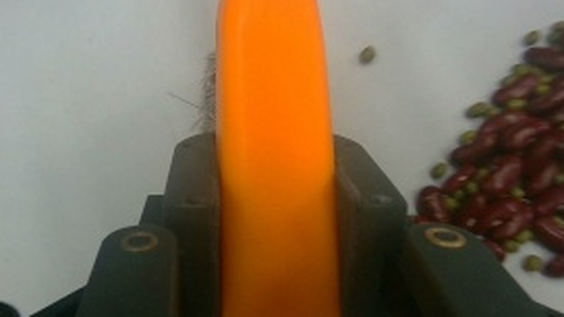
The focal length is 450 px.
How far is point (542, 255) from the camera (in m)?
0.141
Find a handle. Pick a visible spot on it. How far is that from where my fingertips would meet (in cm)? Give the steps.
Where the fingertips would meet: pixel (267, 202), depth ≈ 11.2 cm
Handle: pixel (274, 133), depth ≈ 7.2 cm
Ahead = object depth − fingertip depth = 7.2 − 11.2 = -4.0 cm
Right of the fingertips ≈ -0.2 cm
Down from the fingertips ≈ -1.3 cm
Distance = √(ahead² + right² + down²) = √((-4.0)² + (-0.2)² + (-1.3)²) = 4.2 cm
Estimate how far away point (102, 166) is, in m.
0.174
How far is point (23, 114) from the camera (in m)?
0.186
